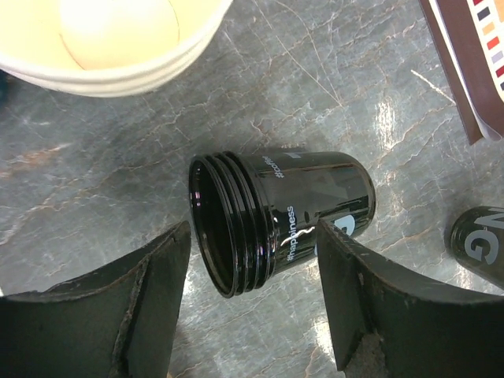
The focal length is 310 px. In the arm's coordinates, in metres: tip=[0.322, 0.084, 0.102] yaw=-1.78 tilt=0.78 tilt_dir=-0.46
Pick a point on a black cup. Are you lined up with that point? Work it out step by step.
Black cup: at (257, 205)
Where the gripper would land if lowered vertically: (249, 225)
Offset right in the picture ≈ 0.006 m
Offset up in the picture ≈ 0.009 m
Picture right, in the arm's axes = (cos(yaw), sin(yaw)) = (cos(-1.78), sin(-1.78)) = (-0.208, -0.978)
Picture up, in the arm's axes = (-sin(yaw), cos(yaw)) = (0.978, -0.208)
Move = offset right · picture right + offset up · picture up = 0.006 · (-0.208, -0.978) + 0.009 · (0.978, -0.208) = (0.008, -0.008) m
Goal = tip + move = (0.322, 0.084) + (0.008, -0.008) = (0.330, 0.076) m
Length of the move = √(0.008² + (-0.008)²) = 0.011 m
Lined up (within 0.02 m)? 0.011 < 0.02, so yes
